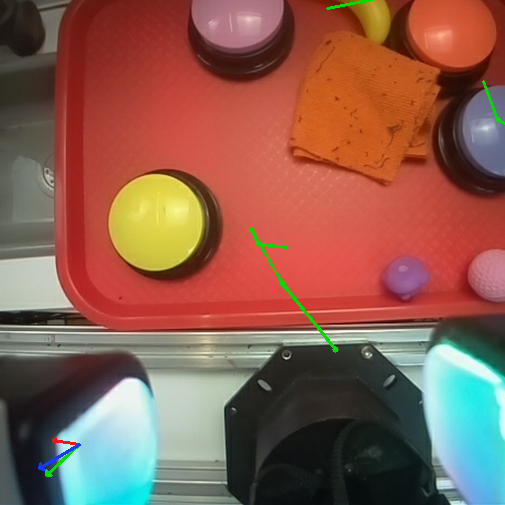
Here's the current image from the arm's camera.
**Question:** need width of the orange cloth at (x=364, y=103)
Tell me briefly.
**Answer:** Measured across, the orange cloth at (x=364, y=103) comes to 98 millimeters.

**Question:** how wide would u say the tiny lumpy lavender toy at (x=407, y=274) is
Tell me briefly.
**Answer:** The breadth of the tiny lumpy lavender toy at (x=407, y=274) is about 32 millimeters.

